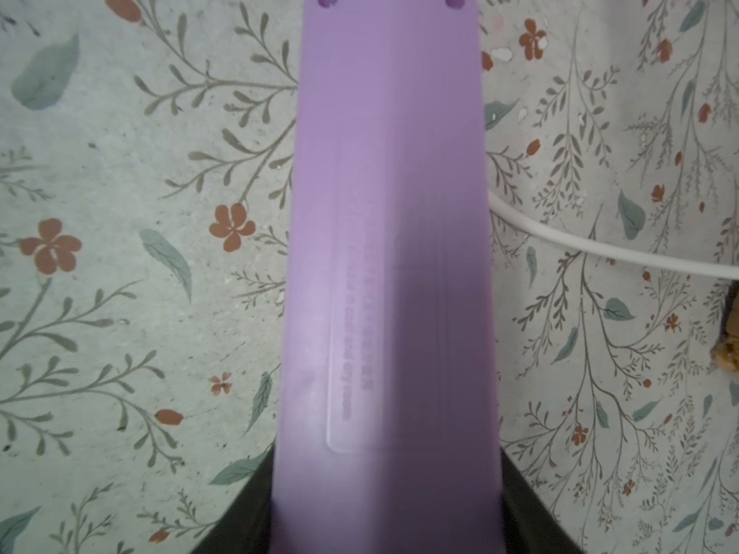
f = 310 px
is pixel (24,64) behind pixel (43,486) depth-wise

no

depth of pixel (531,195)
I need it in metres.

0.171

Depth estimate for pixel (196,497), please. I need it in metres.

0.163

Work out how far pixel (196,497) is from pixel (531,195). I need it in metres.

0.232

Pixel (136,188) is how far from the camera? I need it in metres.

0.127

